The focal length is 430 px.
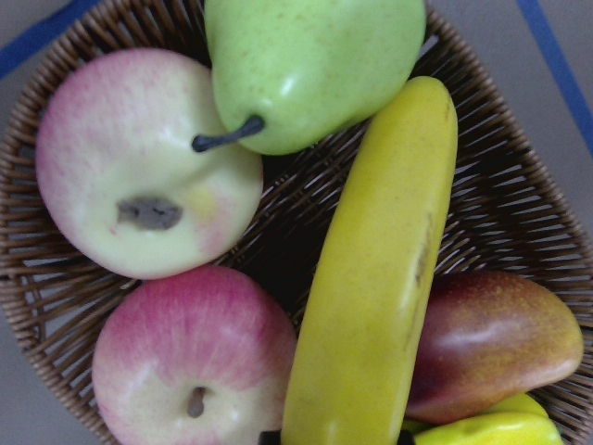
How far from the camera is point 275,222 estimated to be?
0.227 meters

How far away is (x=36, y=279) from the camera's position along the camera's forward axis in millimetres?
192

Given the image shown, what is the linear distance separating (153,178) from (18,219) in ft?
0.245

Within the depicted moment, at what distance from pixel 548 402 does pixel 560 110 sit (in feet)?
0.528

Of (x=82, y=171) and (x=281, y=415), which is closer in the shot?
(x=82, y=171)

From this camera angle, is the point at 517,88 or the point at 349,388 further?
the point at 517,88

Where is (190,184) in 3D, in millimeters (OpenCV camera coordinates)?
(-36, -12, 147)

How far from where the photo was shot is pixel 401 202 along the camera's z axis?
136 millimetres

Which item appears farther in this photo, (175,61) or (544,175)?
(544,175)

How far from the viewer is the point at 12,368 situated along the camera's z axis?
0.230 meters

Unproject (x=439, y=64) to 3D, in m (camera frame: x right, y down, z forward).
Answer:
(0.063, -0.069, 0.189)

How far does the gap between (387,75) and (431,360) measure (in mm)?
113

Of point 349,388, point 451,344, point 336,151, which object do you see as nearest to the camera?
point 349,388

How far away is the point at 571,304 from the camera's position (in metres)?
0.216

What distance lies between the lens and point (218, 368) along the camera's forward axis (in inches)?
6.35

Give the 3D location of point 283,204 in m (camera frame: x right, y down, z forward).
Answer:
(-0.007, -0.009, 0.226)

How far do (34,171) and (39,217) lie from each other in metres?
0.021

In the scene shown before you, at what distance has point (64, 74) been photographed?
16.7 centimetres

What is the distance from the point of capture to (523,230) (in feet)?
0.702

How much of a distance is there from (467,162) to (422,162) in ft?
0.271

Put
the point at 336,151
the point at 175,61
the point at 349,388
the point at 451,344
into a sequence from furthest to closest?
1. the point at 336,151
2. the point at 451,344
3. the point at 175,61
4. the point at 349,388

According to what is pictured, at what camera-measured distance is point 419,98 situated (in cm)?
15.7

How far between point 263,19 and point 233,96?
23mm
